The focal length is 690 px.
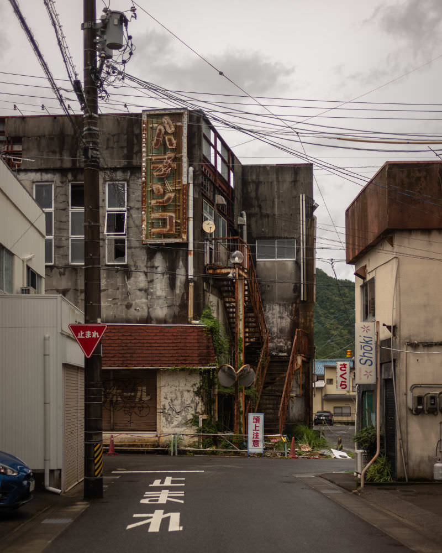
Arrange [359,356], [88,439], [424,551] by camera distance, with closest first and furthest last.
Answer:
[424,551] < [88,439] < [359,356]

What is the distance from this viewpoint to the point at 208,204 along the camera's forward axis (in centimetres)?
3170

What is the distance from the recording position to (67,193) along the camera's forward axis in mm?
30891

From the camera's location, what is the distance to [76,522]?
11883mm

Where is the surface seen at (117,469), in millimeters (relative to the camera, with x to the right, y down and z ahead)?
(-3150, 5872, 21109)

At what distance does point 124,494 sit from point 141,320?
15.1m

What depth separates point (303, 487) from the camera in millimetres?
16969

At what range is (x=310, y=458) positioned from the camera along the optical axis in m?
27.2

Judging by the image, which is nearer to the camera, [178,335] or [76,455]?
[76,455]

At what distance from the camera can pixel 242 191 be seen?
39188 millimetres

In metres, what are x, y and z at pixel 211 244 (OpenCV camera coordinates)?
(-0.44, -1.48, 31.81)

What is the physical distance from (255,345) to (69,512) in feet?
71.8

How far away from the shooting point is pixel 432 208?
1795cm

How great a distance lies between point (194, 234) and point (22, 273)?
9.87 m

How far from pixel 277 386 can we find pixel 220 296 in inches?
249

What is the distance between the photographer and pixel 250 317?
3216cm

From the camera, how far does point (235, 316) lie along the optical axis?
1302 inches

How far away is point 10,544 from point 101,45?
10.4 m

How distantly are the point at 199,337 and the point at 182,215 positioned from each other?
534 cm

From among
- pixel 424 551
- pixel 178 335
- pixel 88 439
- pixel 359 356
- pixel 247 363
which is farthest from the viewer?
pixel 247 363

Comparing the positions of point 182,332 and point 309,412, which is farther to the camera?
point 309,412

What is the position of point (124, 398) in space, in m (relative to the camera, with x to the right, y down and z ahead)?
(-4.02, 5.10, 28.95)
